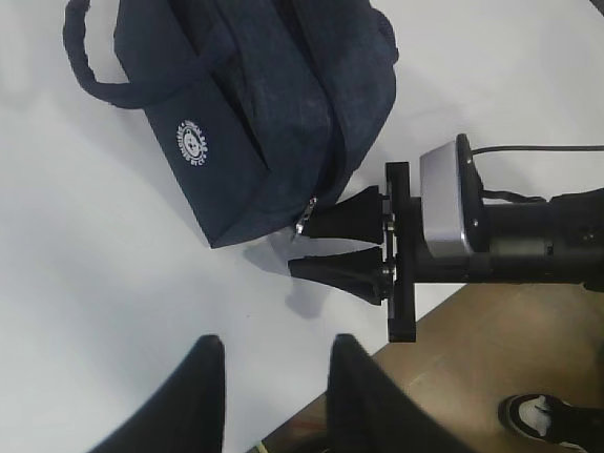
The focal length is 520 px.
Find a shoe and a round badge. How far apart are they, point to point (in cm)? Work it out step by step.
Shoe: at (542, 417), depth ≈ 122.9 cm
Round badge: at (191, 141), depth ≈ 37.8 cm
Offset across the image ≈ 86.0 cm
Depth offset = 122.9 - 37.8 = 85.1 cm
Distance = sqrt(offset across the image^2 + depth offset^2) = sqrt(86.0^2 + 85.1^2) = 121.0 cm
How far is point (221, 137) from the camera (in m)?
0.34
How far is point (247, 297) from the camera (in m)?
0.43
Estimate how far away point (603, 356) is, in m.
1.41
